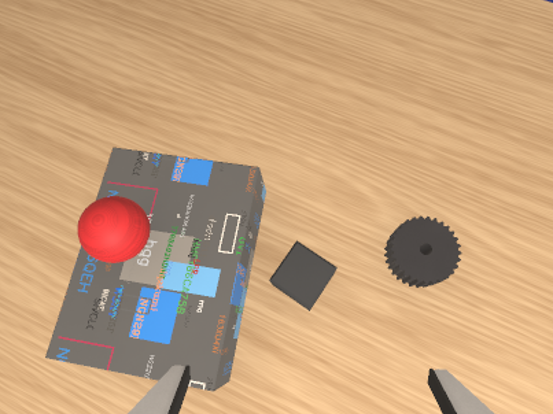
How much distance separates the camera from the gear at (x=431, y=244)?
About 26.2 centimetres from the camera.

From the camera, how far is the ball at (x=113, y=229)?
I'd say 21.5 centimetres.

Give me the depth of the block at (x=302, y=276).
About 25.4 centimetres.

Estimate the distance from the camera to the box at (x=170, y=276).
It's about 24.3 centimetres away.

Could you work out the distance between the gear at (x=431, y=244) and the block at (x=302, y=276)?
My estimate is 9.1 centimetres.

